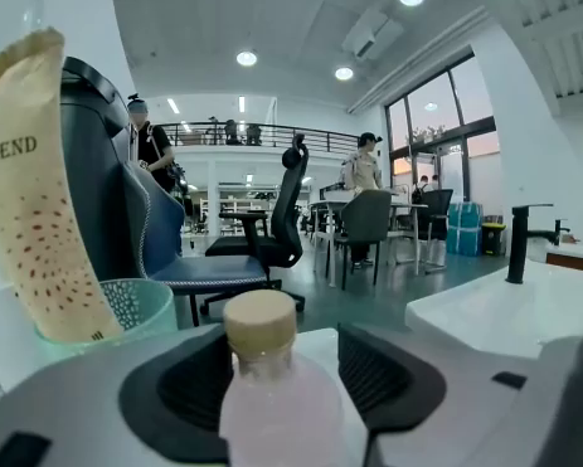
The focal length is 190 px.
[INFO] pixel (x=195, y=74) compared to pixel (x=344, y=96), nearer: pixel (x=195, y=74)
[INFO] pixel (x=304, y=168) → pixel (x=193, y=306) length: 0.91 m
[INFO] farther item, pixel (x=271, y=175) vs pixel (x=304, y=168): pixel (x=271, y=175)
